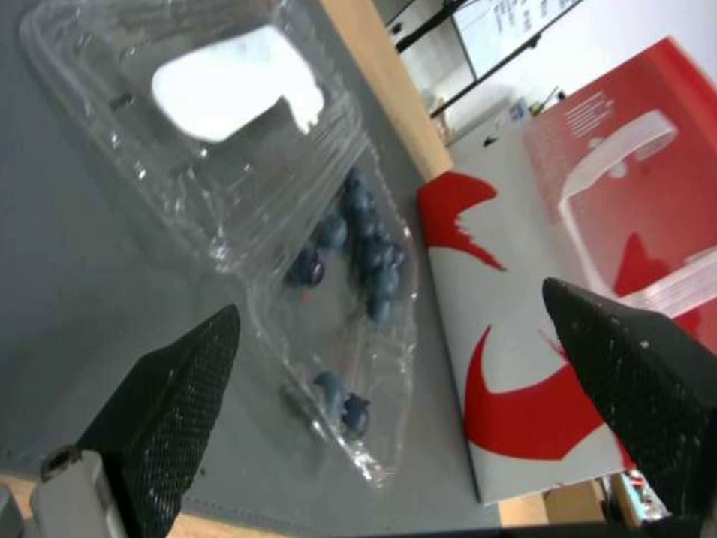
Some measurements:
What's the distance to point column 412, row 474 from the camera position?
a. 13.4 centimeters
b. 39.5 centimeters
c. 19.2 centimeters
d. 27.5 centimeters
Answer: d
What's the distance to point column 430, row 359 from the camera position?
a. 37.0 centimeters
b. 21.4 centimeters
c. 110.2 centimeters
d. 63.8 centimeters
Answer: a
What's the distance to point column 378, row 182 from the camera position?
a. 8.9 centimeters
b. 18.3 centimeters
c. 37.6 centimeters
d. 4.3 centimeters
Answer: c
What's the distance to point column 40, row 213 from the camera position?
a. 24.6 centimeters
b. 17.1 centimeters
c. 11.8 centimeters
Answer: c
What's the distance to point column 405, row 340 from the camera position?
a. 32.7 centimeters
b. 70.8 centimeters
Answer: a
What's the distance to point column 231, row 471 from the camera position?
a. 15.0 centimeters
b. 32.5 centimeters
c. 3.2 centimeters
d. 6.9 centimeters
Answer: a
